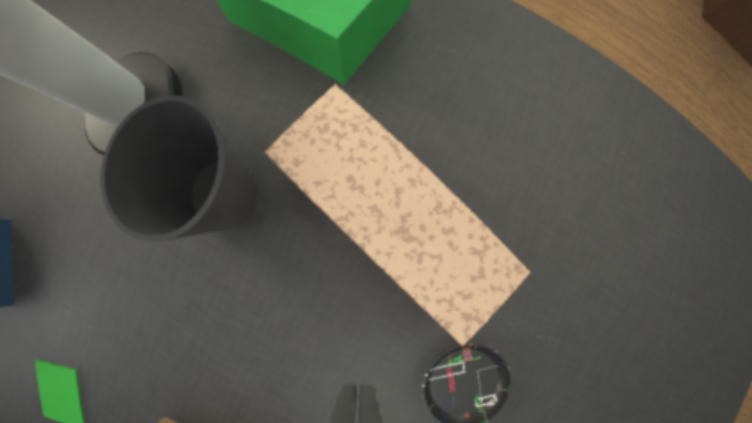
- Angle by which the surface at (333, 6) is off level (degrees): 0
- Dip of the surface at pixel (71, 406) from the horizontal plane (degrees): 1
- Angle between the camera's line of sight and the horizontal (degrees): 84
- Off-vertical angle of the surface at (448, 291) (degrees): 90
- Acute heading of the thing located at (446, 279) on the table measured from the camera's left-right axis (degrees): 44
